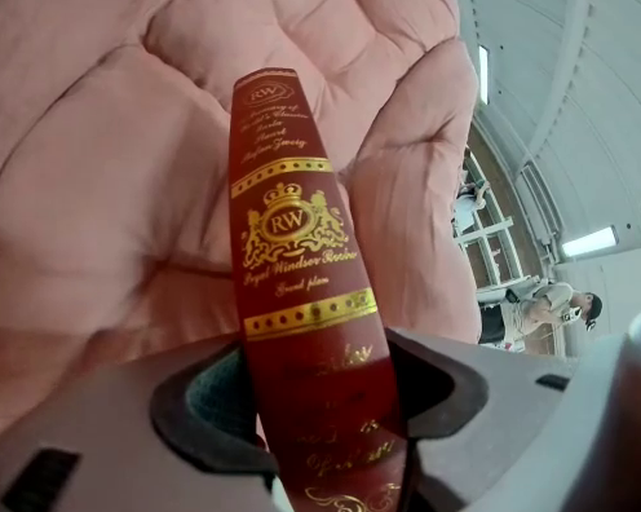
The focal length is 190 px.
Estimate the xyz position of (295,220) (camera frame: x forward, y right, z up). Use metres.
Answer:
(0.094, -0.012, 0.017)

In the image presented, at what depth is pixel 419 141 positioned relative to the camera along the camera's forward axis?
324 millimetres

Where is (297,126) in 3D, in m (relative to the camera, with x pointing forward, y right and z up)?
(0.105, -0.014, 0.080)

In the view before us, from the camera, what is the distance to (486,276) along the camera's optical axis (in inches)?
114.85

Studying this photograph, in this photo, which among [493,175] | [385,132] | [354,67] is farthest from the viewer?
[493,175]

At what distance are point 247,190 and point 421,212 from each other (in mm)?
270

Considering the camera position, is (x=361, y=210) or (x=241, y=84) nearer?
(x=241, y=84)

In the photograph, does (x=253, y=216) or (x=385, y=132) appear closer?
(x=253, y=216)

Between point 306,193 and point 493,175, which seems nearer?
point 306,193

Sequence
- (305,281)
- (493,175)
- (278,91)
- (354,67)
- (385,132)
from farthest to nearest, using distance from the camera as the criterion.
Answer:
(493,175) → (385,132) → (354,67) → (278,91) → (305,281)

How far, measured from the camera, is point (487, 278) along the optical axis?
9.518 ft

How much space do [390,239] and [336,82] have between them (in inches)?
10.75

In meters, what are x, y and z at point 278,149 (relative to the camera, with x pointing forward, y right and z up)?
(0.101, -0.024, 0.061)

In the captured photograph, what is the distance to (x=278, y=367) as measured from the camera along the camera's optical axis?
8.2 centimetres

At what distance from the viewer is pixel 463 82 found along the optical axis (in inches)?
11.18

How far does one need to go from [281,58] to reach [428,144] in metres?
0.301

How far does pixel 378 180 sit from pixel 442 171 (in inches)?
4.93

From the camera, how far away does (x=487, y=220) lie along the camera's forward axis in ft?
9.422

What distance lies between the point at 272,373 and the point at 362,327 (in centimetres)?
4.7

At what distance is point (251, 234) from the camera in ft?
0.317

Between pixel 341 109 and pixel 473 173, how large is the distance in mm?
4222

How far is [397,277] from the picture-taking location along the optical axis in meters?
0.280

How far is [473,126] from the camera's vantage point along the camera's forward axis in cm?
310.9
